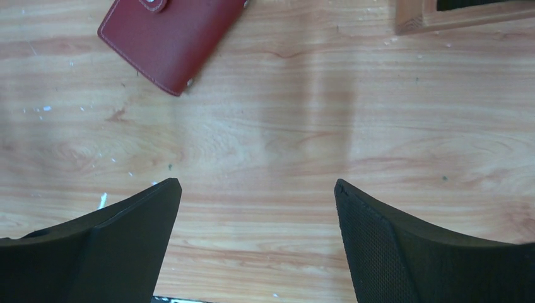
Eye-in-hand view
(1) need to line the fingers up with the dark red card holder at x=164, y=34, which way, left or right?
Solution: left
(2) How far ahead along the tool axis is the dark red card holder from the TCP? (Unit: centimeters)
Solution: 10.6
